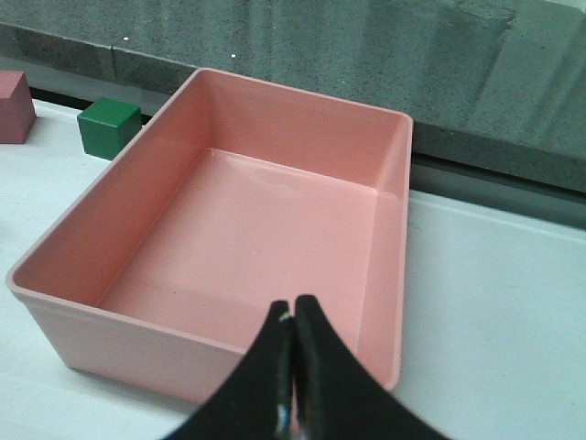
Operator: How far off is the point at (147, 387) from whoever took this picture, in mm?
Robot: 324 millimeters.
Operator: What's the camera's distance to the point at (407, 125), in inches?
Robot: 18.7 inches.
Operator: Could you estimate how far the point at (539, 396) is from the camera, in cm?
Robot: 37.2 centimeters.
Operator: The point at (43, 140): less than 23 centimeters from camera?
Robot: No.
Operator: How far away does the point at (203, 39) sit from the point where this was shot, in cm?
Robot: 56.8 centimeters.
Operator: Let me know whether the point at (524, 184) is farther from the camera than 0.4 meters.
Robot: Yes.
